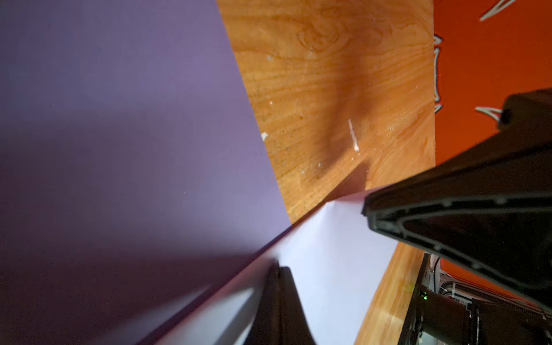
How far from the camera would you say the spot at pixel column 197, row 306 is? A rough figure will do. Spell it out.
seven centimetres

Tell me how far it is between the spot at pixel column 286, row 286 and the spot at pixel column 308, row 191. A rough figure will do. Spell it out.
five centimetres

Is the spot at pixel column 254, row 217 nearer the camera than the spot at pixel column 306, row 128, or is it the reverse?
the spot at pixel column 254, row 217

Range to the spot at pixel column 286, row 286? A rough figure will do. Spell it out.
eight centimetres

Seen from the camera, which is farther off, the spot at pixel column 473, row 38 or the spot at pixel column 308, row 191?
the spot at pixel column 473, row 38

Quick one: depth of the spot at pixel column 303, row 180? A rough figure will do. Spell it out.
eleven centimetres

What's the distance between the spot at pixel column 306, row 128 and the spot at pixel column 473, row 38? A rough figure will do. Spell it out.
fifty-four centimetres

